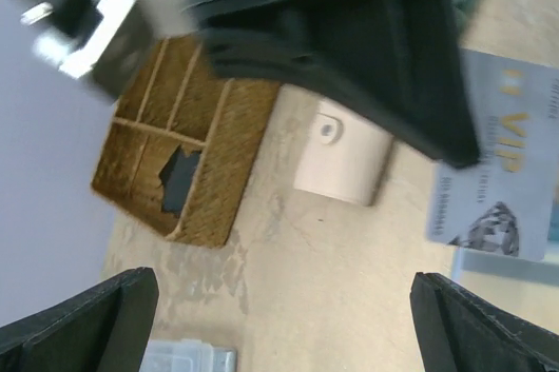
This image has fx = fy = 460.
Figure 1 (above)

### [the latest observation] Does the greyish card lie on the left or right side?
right

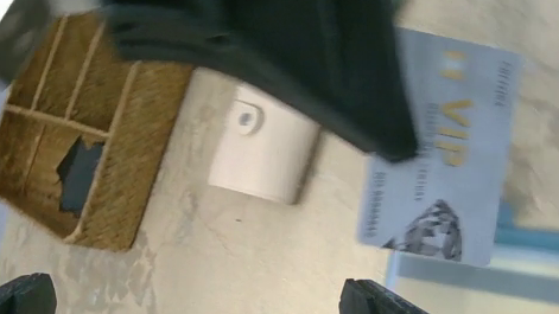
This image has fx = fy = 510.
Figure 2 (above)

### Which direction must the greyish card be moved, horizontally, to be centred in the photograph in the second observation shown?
left

